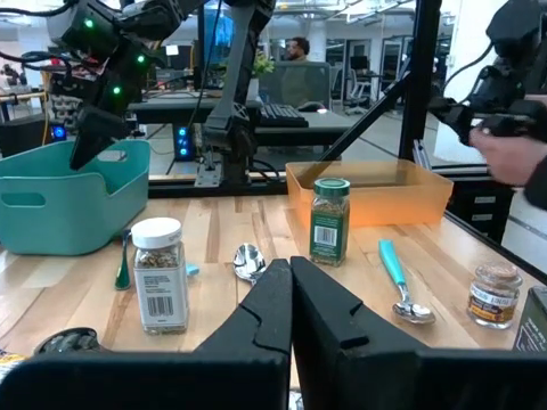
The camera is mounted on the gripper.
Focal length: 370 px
### Split the photo with one vertical cut so the spice jar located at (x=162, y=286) and the teal handle land in different parts: is the spice jar in the left or right part?
Left.

### Suppose the picture is spun 180°: on which side of the teal handle does the spice jar land, right or left?
Right.

